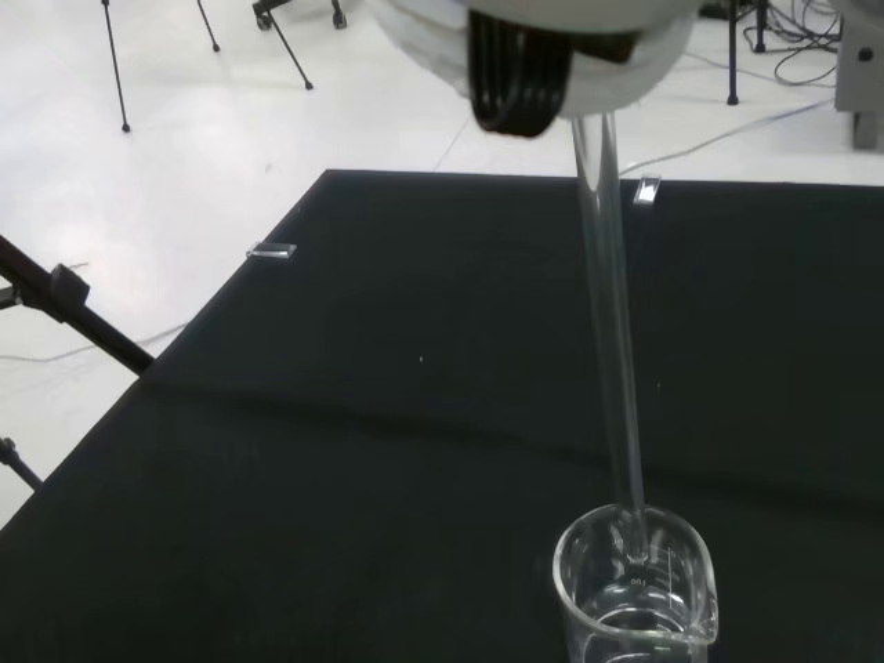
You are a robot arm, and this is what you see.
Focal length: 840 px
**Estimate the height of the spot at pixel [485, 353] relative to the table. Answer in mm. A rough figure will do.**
0 millimeters.

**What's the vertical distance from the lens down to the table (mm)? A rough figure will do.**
418 millimeters.

